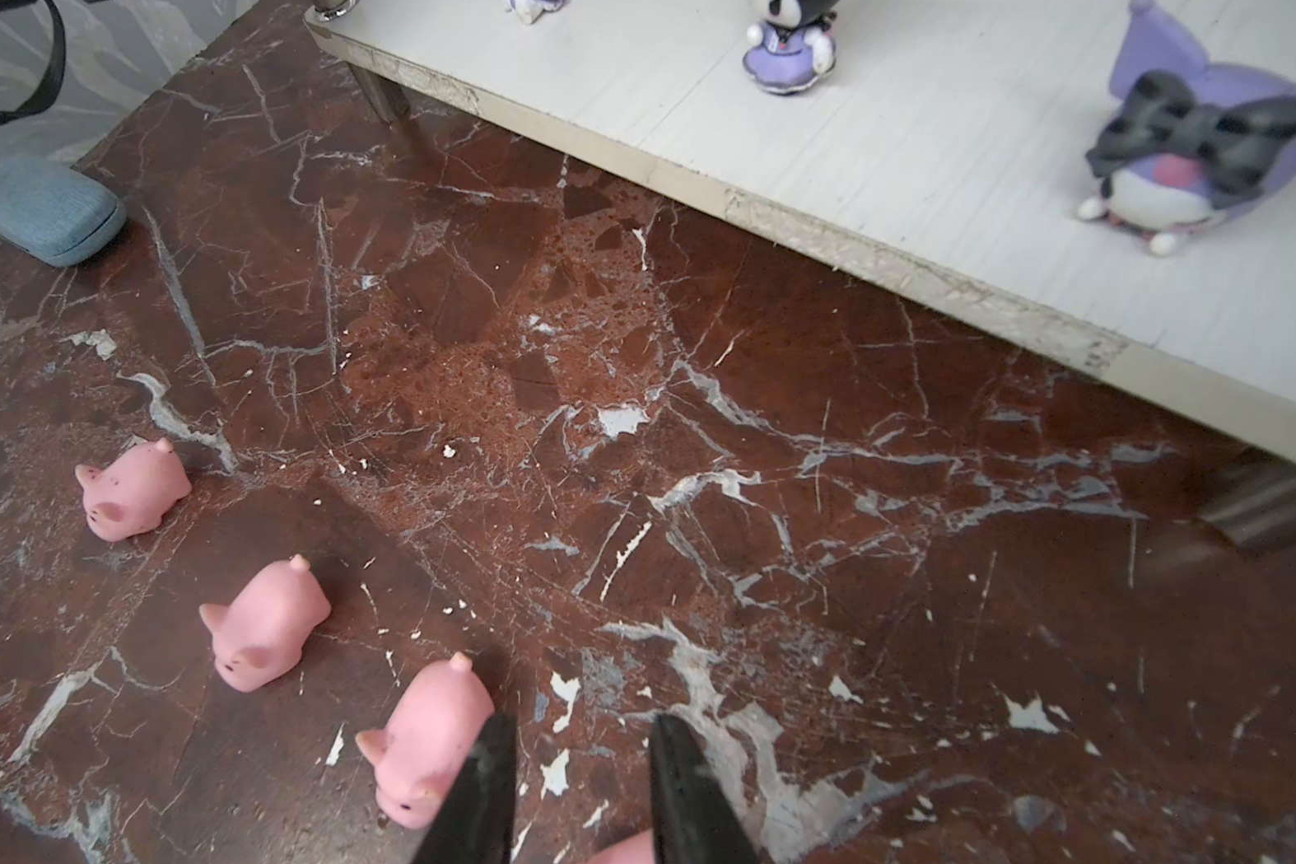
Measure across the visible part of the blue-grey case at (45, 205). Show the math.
Real size ≈ 6.2 cm
Edge pixels: (21, 247), (68, 168)
Size in pixels = √((68 − 21)² + (247 − 168)²) = 92 px
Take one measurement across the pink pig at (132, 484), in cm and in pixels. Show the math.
Real size ≈ 3.6 cm
Edge pixels: (122, 454), (148, 531)
Size in pixels = √((148 − 122)² + (531 − 454)²) = 81 px
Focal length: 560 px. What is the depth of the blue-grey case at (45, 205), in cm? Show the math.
Distance = focal length × real size / size in pixels = 560 × 6.2 / 92 = 37.7 cm
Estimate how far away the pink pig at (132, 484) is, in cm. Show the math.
Distance = focal length × real size / size in pixels = 560 × 3.6 / 81 = 24.9 cm
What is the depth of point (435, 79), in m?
0.28
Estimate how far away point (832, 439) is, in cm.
21.1
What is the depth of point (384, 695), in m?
0.21
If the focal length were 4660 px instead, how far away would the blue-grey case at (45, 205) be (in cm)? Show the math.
Distance = focal length × real size / size in pixels = 4660 × 6.2 / 92 = 314.0 cm
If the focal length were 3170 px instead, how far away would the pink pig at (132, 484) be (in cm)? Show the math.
Distance = focal length × real size / size in pixels = 3170 × 3.6 / 81 = 140.9 cm
